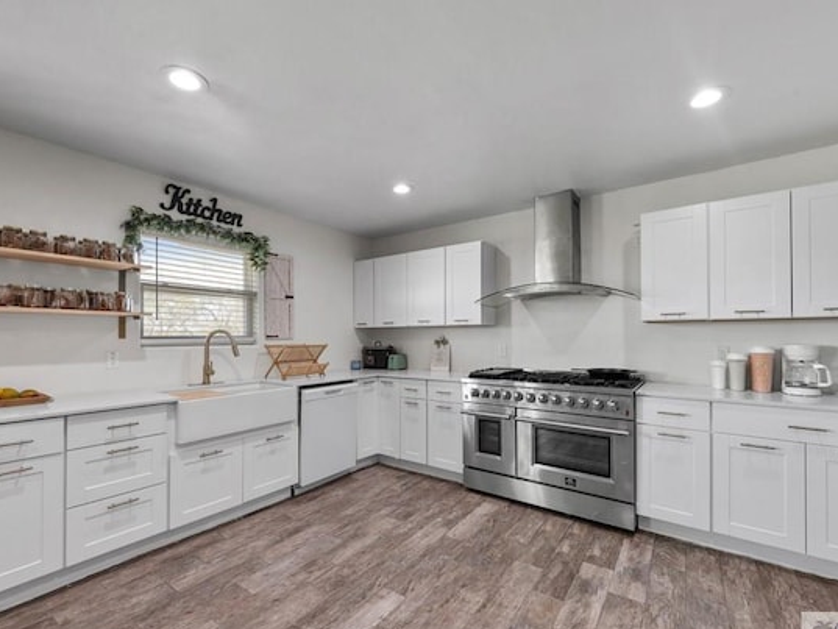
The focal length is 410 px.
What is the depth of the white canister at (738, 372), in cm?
286.5
